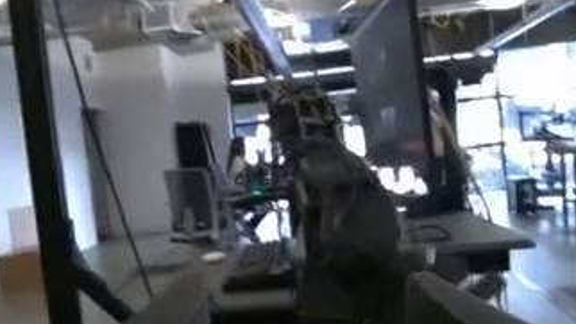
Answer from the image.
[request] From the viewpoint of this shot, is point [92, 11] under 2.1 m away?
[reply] no
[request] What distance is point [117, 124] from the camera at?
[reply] 5.62 m
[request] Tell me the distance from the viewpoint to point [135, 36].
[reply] 5.66 m
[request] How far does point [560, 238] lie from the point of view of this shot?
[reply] 5.49 m
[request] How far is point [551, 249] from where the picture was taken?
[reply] 5.17 m
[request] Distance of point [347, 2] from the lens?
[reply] 5.58 m
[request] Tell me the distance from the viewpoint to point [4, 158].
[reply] 5.42 m
